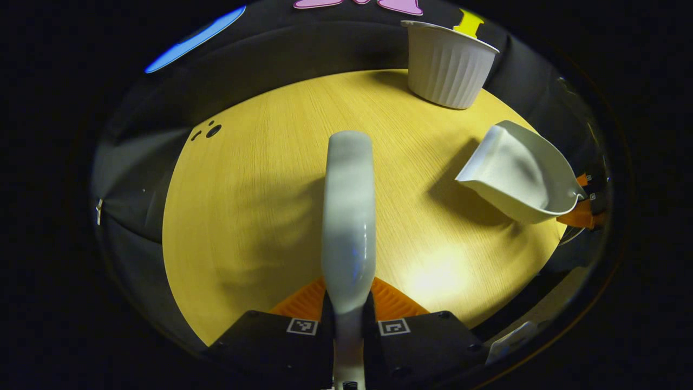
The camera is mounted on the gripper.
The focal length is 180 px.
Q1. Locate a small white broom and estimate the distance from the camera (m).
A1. 349,216, 0.106m

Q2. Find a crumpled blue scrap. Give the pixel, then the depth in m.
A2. The camera can't see the crumpled blue scrap from here.

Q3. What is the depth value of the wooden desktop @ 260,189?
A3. Looks like 0.232m.

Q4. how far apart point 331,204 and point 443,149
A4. Just about 0.228m.

